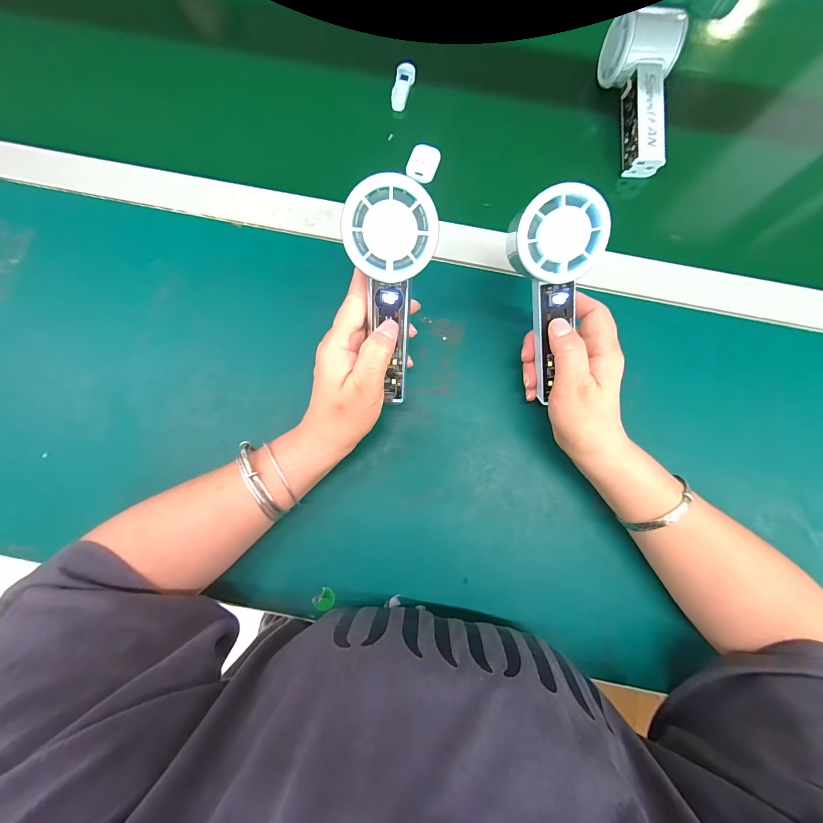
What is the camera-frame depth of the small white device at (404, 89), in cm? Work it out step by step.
Opposite edges: (408, 61), (397, 112)
True span across the line of sight ≈ 5.7 cm
Span in the image = √((408 − 397)² + (112 − 61)²) = 52 px
Focal length ≈ 350 px
Distance from the camera = focal length × true span ÷ span in the image = 350 × 5.7 ÷ 52 = 38.4 cm
